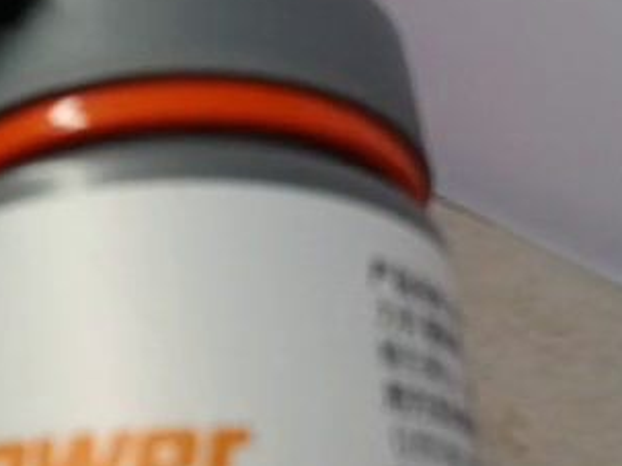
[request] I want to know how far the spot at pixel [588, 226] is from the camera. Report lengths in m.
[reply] 0.828 m
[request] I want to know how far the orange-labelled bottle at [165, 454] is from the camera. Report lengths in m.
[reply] 0.066 m
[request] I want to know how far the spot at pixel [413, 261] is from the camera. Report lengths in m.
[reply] 0.085 m
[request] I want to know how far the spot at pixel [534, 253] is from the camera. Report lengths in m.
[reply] 0.812 m
